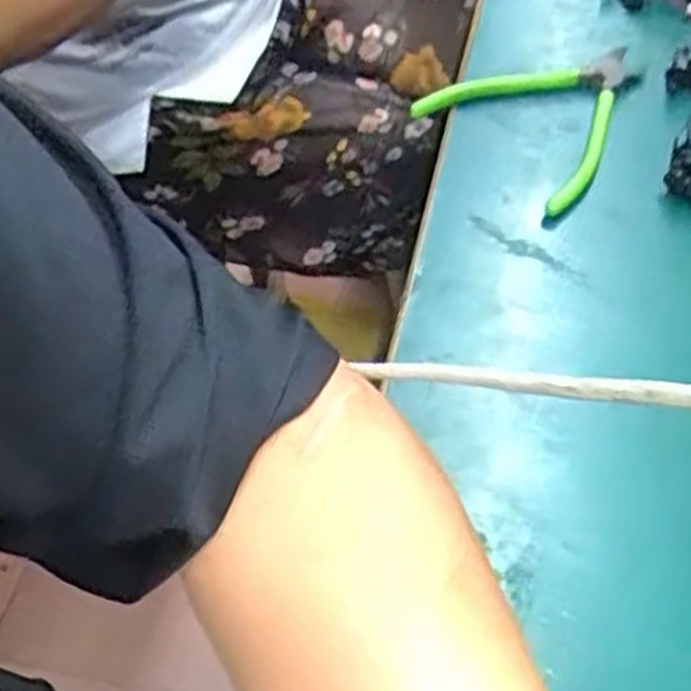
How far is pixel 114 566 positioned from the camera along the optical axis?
0.329 m

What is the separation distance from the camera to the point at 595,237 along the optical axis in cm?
46.4

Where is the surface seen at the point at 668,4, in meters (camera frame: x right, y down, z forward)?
(0.206, -0.217, 0.569)

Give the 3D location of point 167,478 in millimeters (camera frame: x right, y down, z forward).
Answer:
(-57, 43, 294)

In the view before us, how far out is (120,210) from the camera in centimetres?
28.3

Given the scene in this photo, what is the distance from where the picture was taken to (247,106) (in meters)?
0.771

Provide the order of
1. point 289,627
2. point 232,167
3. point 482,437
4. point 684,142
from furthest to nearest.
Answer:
point 232,167, point 684,142, point 482,437, point 289,627

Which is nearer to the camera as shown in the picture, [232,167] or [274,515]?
[274,515]

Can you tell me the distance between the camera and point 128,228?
11.29 inches

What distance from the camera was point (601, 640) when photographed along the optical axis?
0.347m

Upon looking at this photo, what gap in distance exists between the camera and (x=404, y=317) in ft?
1.467

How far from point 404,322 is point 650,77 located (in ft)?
0.758

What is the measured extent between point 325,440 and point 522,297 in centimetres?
17.4

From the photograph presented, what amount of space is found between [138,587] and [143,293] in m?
0.121

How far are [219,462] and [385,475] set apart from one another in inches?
2.21

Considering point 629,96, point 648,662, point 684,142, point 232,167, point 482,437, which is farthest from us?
point 232,167

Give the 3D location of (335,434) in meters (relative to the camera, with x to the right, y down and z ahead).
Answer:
(-0.003, 0.031, 0.316)

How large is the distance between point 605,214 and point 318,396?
0.756 ft

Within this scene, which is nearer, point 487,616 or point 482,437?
point 487,616

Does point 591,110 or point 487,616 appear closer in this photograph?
point 487,616

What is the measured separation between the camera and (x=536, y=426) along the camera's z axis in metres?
0.398

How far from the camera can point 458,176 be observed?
0.492 m

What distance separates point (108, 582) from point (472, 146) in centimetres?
30.3
